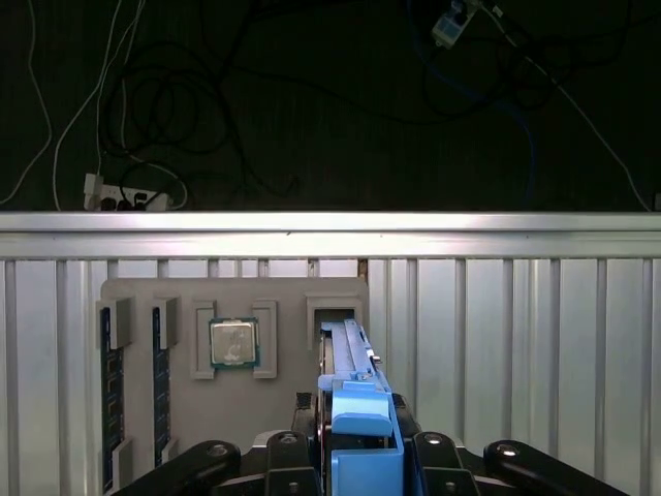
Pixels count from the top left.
- the blue-railed disk located at (346,357) or the grey tray located at (187,414) nearer camera: The blue-railed disk.
- the ribbed counter located at (516,342) depth estimate: 337 mm.
- the surface at (347,62) camera depth: 1146 mm.
- more distant of the surface at (627,123) / the surface at (108,225): The surface at (627,123).
- sensor-to-surface at (23,30) distance: 1135 mm.
- the surface at (457,156) depth (from camera): 1167 mm.
